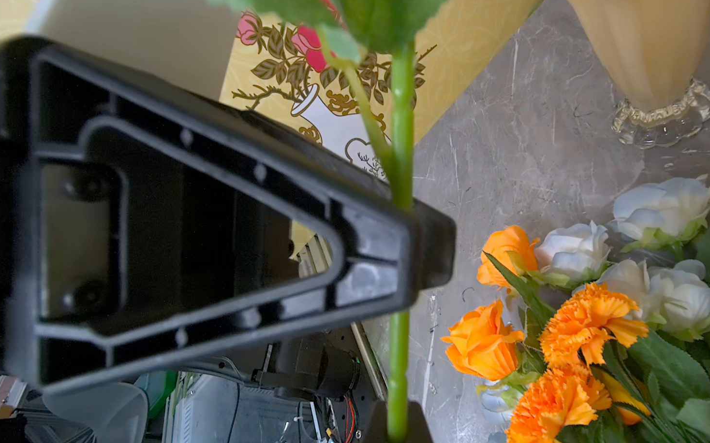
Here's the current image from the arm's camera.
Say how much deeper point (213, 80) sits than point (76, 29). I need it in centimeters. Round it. About 3 centimeters.
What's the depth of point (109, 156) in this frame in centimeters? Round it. About 7 centimeters.
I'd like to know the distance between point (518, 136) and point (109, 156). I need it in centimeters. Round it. About 51 centimeters.
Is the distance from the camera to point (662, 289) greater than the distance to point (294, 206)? Yes.
